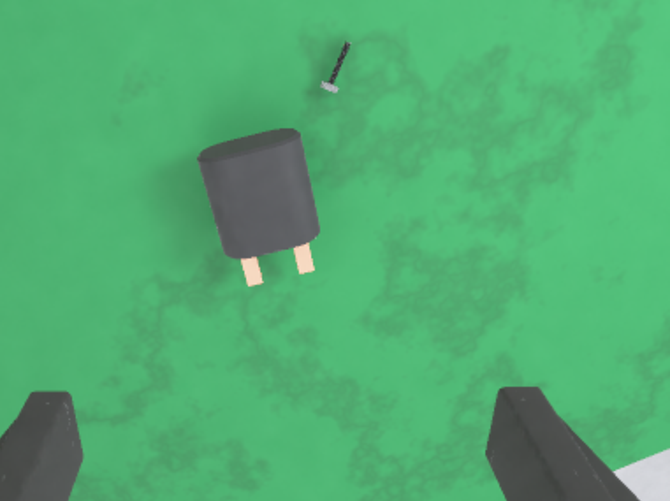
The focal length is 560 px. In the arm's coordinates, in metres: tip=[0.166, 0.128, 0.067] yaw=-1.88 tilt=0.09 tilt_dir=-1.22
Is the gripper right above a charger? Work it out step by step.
Charger: at (261, 197)
Where the gripper would land: (249, 206)
Offset right in the picture ≈ 0.004 m
Offset up in the picture ≈ 0.003 m
Picture right, in the arm's axes = (cos(yaw), sin(yaw)) = (cos(-1.88), sin(-1.88)) = (-0.304, -0.953)
Picture up, in the arm's axes = (-sin(yaw), cos(yaw)) = (0.953, -0.304)
Move = offset right · picture right + offset up · picture up = 0.004 · (-0.304, -0.953) + 0.003 · (0.953, -0.304) = (0.002, -0.005) m
Goal = tip + move = (0.166, 0.128) + (0.002, -0.005) = (0.168, 0.123) m
Distance to move = √(0.002² + (-0.005)²) = 0.005 m
Lined up (within 0.02 m)? 0.005 < 0.02, so yes
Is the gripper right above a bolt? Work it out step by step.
Bolt: at (336, 69)
Where the gripper would land: (249, 206)
Offset right in the picture ≈ 0.035 m
Offset up in the picture ≈ 0.047 m
Picture right, in the arm's axes = (cos(yaw), sin(yaw)) = (cos(-1.88), sin(-1.88)) = (-0.304, -0.953)
Picture up, in the arm's axes = (-sin(yaw), cos(yaw)) = (0.953, -0.304)
Move = offset right · picture right + offset up · picture up = 0.035 · (-0.304, -0.953) + 0.047 · (0.953, -0.304) = (0.034, -0.048) m
Goal = tip + move = (0.166, 0.128) + (0.034, -0.048) = (0.200, 0.080) m
Distance to move = √(0.034² + (-0.048)²) = 0.059 m
Lined up (within 0.02 m)? 0.059 ≥ 0.02, so no
